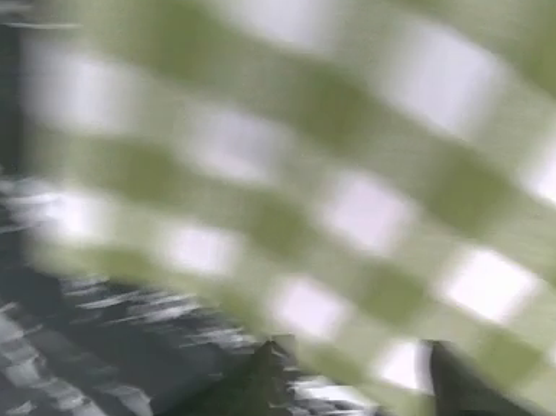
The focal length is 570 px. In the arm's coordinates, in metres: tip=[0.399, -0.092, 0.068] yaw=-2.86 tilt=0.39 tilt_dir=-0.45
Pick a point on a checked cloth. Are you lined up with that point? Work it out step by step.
Checked cloth: at (526, 146)
Going straight down, the gripper lands at: (400, 250)
Error right in the picture ≈ 0.034 m
Error up in the picture ≈ 0.042 m
Picture right, in the arm's axes = (cos(yaw), sin(yaw)) = (cos(-2.86), sin(-2.86)) = (-0.961, -0.278)
Picture up, in the arm's axes = (-sin(yaw), cos(yaw)) = (0.278, -0.961)
Move = error right × picture right + error up × picture up = 0.034 × (-0.961, -0.278) + 0.042 × (0.278, -0.961) = (-0.021, -0.050) m
Target = tip + move = (0.399, -0.092) + (-0.021, -0.050) = (0.378, -0.142) m
Length of the move = √((-0.021)² + (-0.050)²) = 0.054 m
Lined up (within 0.02 m)? 0.054 ≥ 0.02, so no
